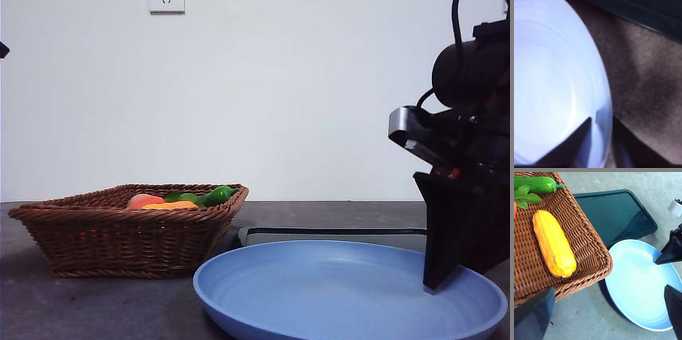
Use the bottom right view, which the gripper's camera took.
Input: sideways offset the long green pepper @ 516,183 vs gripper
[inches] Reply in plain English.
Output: Lining my fingers up with the long green pepper @ 516,183 takes a sideways move of 6.7in left.
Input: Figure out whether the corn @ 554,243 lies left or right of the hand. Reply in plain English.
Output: Aligning the TCP with the corn @ 554,243 requires a shift to the left.
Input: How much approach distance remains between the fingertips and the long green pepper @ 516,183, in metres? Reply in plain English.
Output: Along the tool axis, the long green pepper @ 516,183 sits beyond the tool tip by 0.257m.
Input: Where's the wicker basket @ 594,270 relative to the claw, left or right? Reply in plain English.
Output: To bring the tool in line with the wicker basket @ 594,270, nudge it left.
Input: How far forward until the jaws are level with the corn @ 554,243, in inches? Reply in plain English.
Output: The forward offset of the corn @ 554,243 from the gripper's fingertips along the gripper's pointing direction is 7.1in.
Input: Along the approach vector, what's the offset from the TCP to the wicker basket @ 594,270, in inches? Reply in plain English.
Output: In the pointing direction, the distance still to close between the jaws and the wicker basket @ 594,270 is 7.1in.
